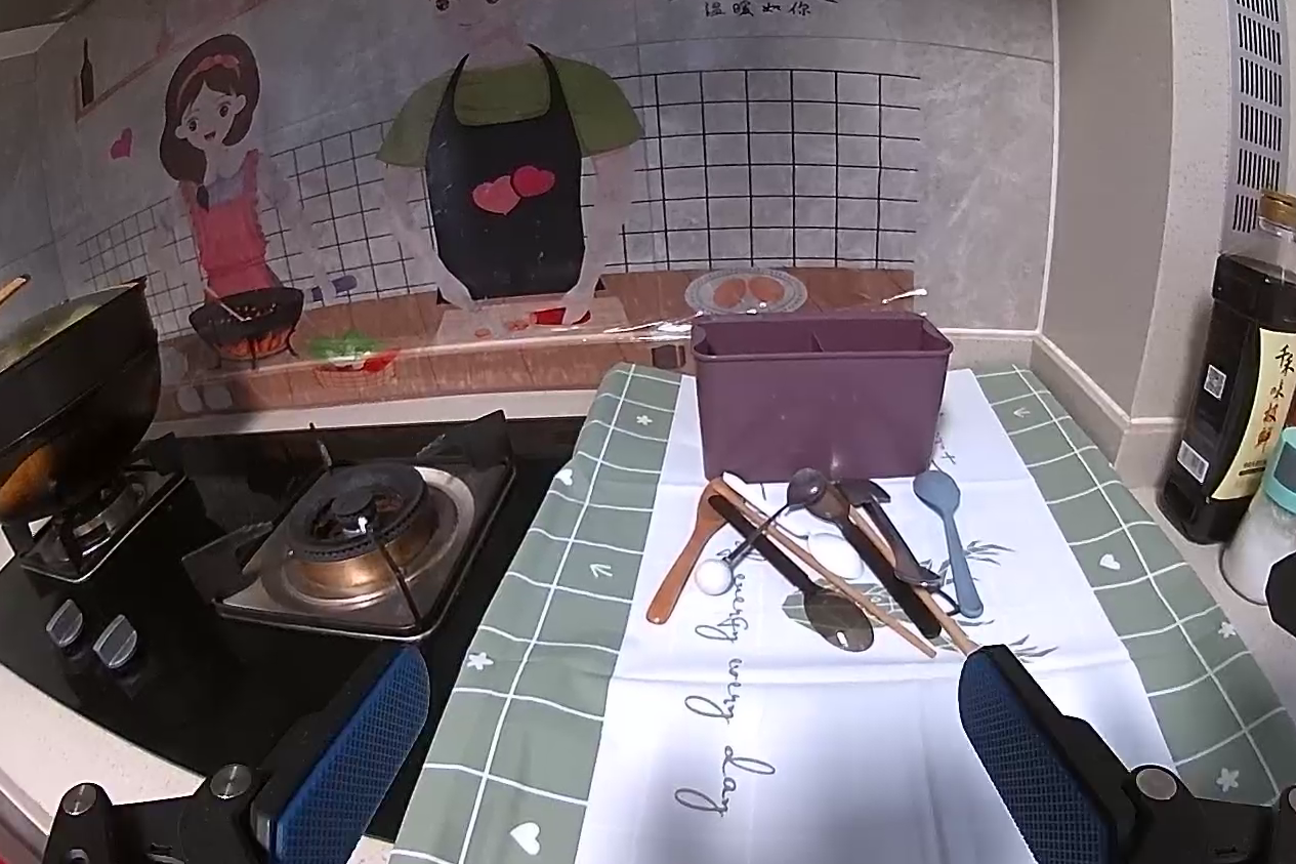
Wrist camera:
Prompt: What's the purple divided utensil box's width in inches? Roughly is fine. Answer in a sentence.
Response: I'd put it at 7 inches.

Prompt: Could you estimate how far the wooden spoon at (708, 523) is from the camera in inches? Roughly is fine. Tell me briefly.
Response: About 17 inches from the camera.

Prompt: Kindly provide the distance between the gas stove at (202, 606) and the blue spoon at (930, 485). (Unit: inches) Roughly is fine. Tell me briefly.
Response: 23 inches or so.

